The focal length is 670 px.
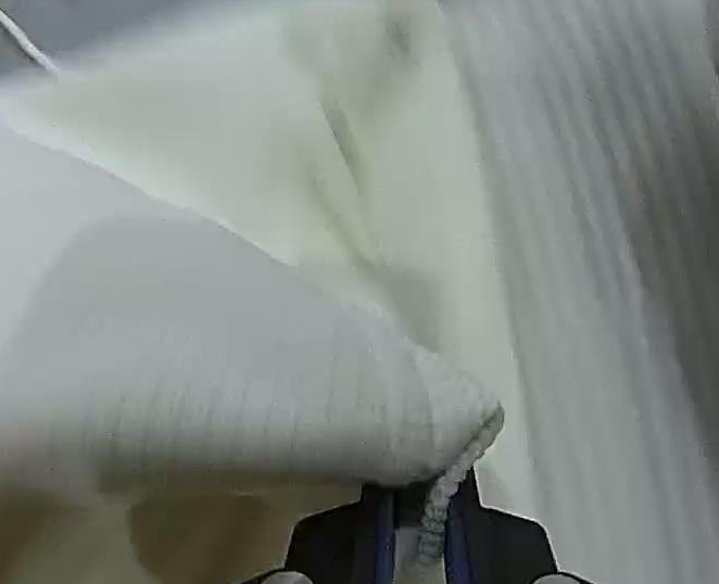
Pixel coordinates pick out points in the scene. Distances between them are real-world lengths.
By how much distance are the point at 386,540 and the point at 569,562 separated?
0.142 metres

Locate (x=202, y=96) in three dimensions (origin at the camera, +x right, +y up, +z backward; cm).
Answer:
(-5.1, 6.2, -20.4)

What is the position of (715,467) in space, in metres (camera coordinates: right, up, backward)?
(0.117, -0.058, -0.194)

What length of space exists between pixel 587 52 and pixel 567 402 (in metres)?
0.126

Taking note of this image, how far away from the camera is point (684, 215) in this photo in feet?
0.677

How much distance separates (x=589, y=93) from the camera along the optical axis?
0.223m

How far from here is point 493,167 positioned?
233 mm

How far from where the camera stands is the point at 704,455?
7.71 inches

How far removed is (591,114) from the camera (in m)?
0.222

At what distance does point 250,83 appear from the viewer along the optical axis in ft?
0.670

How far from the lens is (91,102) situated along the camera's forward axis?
203 millimetres

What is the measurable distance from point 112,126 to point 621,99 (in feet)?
0.571

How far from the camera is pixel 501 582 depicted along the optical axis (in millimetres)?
83

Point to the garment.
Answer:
(62,348)

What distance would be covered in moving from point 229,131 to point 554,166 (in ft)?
0.364
